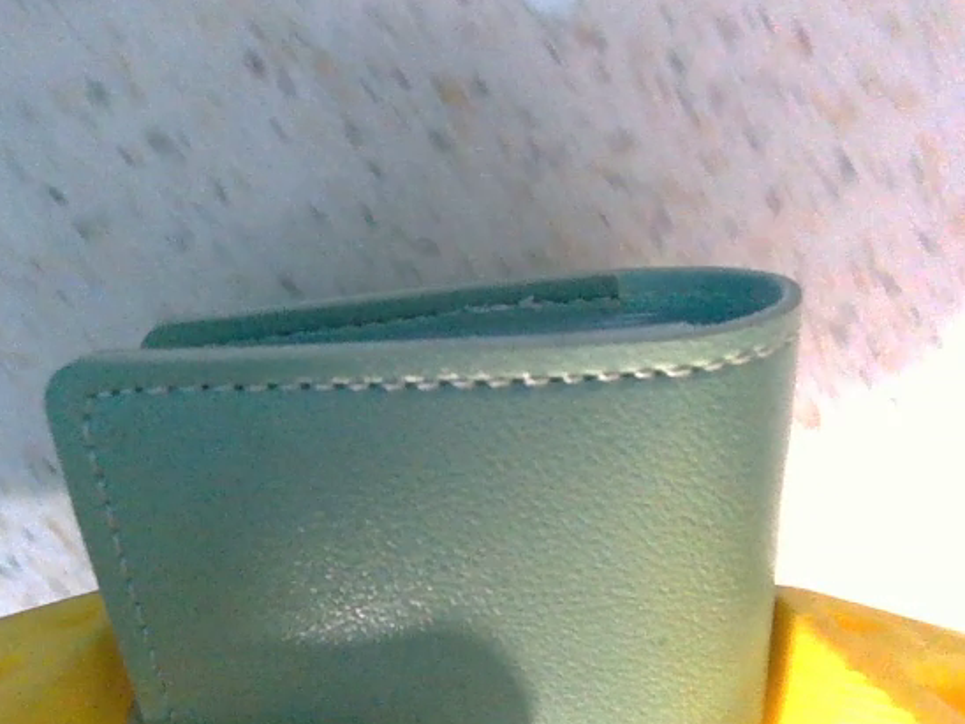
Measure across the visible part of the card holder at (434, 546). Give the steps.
Actual size ≈ 6.7 cm
Opposite edges: (81, 530), (775, 530)
Apparent size = 775 − 81 = 694 px
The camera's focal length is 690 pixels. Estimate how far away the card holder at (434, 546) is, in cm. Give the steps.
Distance = focal length × actual size ÷ apparent size = 690 × 6.7 ÷ 694 = 6.7 cm
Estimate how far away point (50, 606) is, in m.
0.082
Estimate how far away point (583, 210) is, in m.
0.100
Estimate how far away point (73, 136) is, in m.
0.093
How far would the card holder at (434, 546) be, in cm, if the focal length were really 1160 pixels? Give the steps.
Distance = focal length × actual size ÷ apparent size = 1160 × 6.7 ÷ 694 = 11.2 cm
